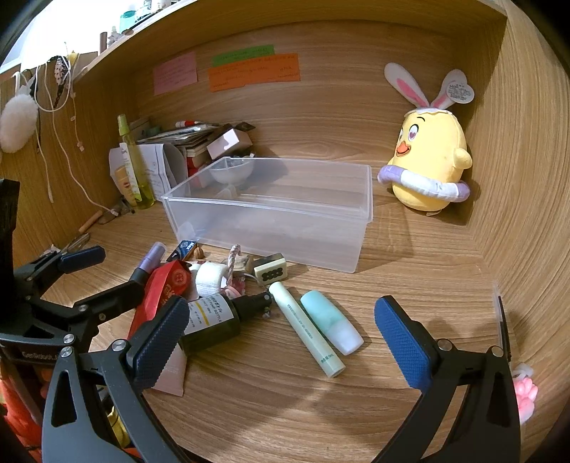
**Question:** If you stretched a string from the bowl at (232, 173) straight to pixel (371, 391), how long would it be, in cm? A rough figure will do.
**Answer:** Estimated: 39 centimeters.

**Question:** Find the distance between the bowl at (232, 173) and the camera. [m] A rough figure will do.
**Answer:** Estimated at 0.39 meters.

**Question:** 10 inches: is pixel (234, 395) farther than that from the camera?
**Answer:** No.

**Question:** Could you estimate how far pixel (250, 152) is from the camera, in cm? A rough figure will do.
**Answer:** Close to 46 centimeters.

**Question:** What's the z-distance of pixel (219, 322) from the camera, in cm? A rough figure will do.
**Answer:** 16 centimeters or so.

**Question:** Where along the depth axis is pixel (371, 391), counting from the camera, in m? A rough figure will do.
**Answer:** 0.13 meters.

